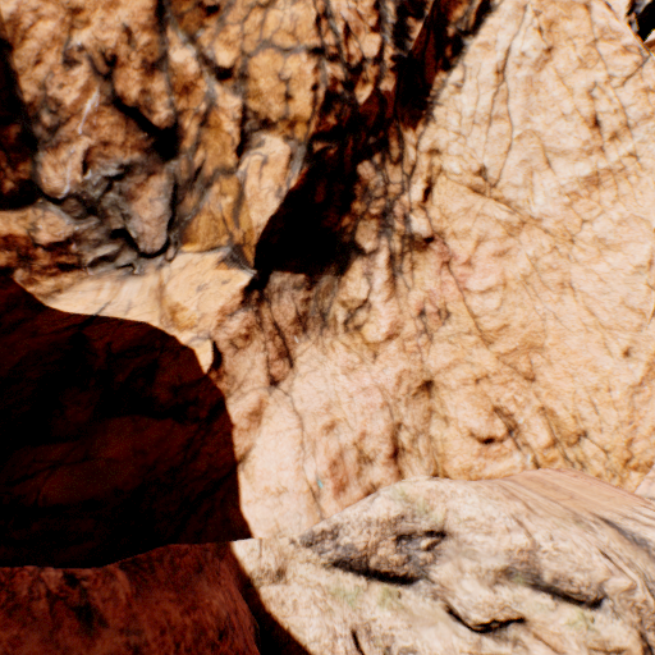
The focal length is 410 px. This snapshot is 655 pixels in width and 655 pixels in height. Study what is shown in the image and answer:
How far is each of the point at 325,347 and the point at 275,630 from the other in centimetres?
724

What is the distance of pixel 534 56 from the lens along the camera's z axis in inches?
570

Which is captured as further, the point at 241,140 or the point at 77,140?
the point at 77,140

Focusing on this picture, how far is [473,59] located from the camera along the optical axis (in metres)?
14.0

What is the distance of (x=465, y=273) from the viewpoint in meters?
12.6

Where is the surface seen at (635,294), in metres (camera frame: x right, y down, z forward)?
(9.26, -0.95, 13.09)

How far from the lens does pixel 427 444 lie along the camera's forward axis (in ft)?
36.1

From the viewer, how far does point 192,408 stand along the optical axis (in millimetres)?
8534

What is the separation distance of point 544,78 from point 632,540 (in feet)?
46.3

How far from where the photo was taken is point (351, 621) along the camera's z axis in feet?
21.7

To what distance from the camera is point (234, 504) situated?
7.90 metres

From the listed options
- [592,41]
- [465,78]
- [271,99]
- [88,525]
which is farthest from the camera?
[592,41]

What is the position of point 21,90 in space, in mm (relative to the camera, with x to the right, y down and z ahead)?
(-9211, -7089, 11953)

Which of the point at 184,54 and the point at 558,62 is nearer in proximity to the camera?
the point at 184,54

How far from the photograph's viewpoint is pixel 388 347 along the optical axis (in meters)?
11.7

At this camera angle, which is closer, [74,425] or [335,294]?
[74,425]

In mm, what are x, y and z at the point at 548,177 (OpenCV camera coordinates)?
(7260, -4949, 14292)

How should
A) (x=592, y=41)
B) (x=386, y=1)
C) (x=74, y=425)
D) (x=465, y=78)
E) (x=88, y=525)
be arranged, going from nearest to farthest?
(x=88, y=525), (x=74, y=425), (x=386, y=1), (x=465, y=78), (x=592, y=41)

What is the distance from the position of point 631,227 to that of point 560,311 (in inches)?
159

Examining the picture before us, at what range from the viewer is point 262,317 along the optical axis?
36.0ft

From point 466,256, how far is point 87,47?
12.6 m

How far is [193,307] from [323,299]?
398cm

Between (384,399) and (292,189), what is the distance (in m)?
6.10
